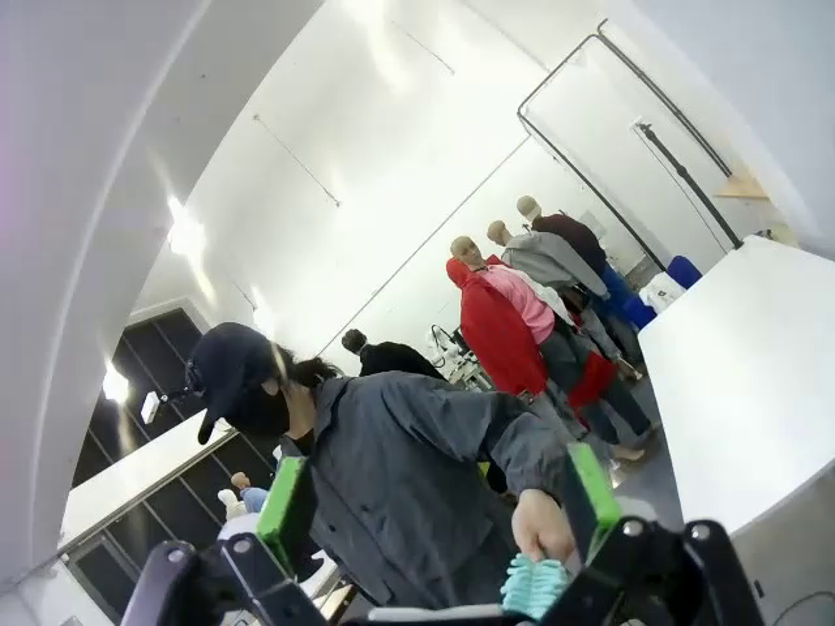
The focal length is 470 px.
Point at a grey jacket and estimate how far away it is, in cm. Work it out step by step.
Position in the image: (543, 254)
Edges: (512, 237), (606, 294)
Size in pixels = sqrt((606 - 512)**2 + (294 - 237)**2) = 110 px
True size ~ 83.0 cm
Distance from the camera = focal length * true size / size in pixels = 470 * 83.0 / 110 = 354.6 cm
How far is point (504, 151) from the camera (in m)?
4.523
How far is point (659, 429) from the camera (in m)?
2.540
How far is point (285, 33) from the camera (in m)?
1.745
